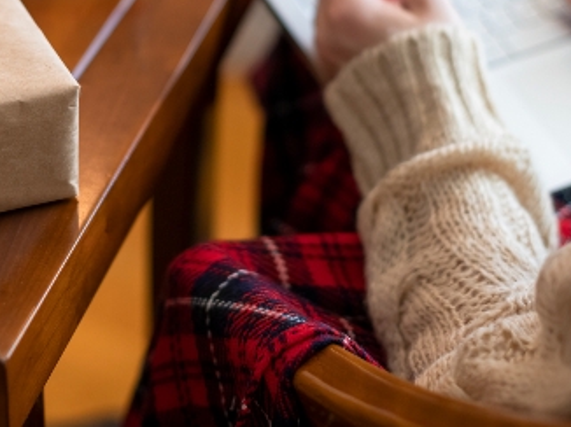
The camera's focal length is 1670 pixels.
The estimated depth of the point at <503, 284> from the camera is 84 centimeters.
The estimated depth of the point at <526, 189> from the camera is 89 centimeters.
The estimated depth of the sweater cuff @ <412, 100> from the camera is 93 centimeters.
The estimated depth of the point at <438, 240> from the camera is 86 centimeters.
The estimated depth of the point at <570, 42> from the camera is 107 centimeters.
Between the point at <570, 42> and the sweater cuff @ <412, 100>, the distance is 19 centimeters.
